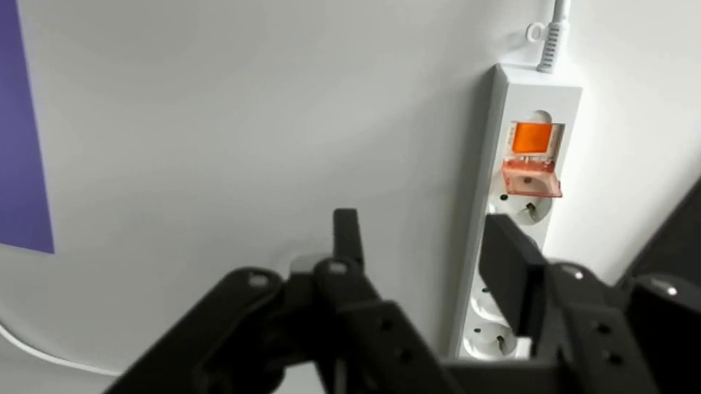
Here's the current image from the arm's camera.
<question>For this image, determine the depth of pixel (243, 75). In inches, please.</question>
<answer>14.6</answer>
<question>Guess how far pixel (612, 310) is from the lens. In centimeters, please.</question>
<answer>10.5</answer>
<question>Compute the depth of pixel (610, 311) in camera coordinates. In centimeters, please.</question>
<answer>10.4</answer>
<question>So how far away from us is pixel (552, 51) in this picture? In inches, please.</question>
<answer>12.7</answer>
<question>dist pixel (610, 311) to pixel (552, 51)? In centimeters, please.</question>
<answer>25.5</answer>
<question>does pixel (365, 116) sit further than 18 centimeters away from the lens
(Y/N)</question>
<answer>Y</answer>
